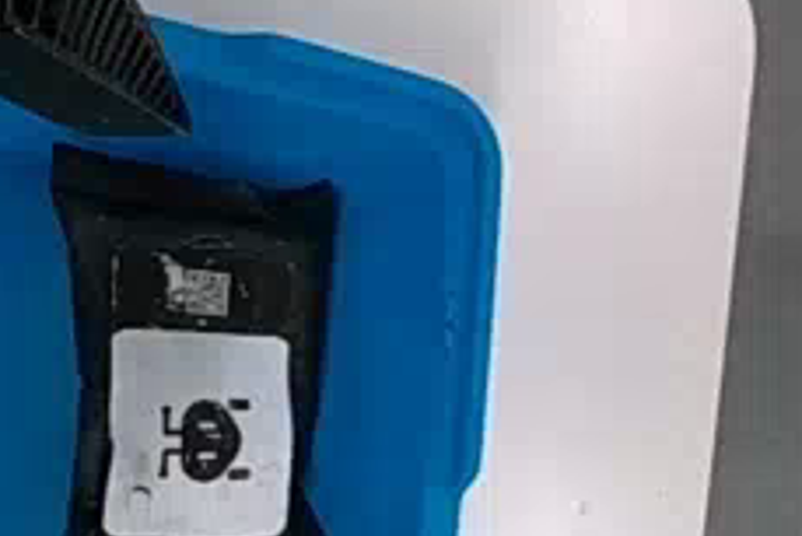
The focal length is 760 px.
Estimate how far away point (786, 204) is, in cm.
146.2
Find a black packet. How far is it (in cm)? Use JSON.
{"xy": [204, 250], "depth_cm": 23.0}
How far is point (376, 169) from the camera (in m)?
0.24
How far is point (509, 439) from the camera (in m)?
0.32
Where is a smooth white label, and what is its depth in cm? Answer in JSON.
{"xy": [197, 394], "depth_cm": 22.7}
